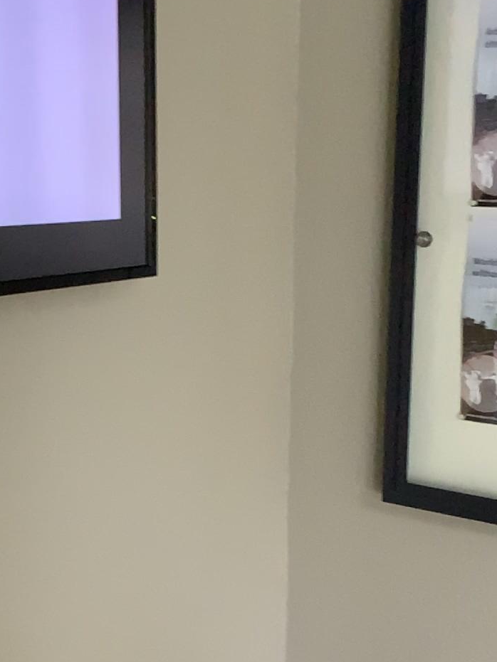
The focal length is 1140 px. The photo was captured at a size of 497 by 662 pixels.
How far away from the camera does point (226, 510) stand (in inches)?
94.8

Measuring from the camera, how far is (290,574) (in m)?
2.58

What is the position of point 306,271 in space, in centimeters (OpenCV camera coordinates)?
(13, -13, 245)

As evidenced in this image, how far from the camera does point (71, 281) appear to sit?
6.08ft

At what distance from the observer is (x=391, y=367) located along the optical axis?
94.5 inches

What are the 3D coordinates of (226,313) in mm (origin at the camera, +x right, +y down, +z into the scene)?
(-45, -35, 2339)

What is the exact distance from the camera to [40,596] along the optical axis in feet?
6.38

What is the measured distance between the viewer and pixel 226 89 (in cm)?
225

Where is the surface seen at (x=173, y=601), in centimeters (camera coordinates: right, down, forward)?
(-15, 55, 227)

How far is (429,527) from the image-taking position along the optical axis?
2.40 m

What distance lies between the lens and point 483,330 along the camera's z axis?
227cm

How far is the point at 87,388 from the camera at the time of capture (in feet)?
6.53
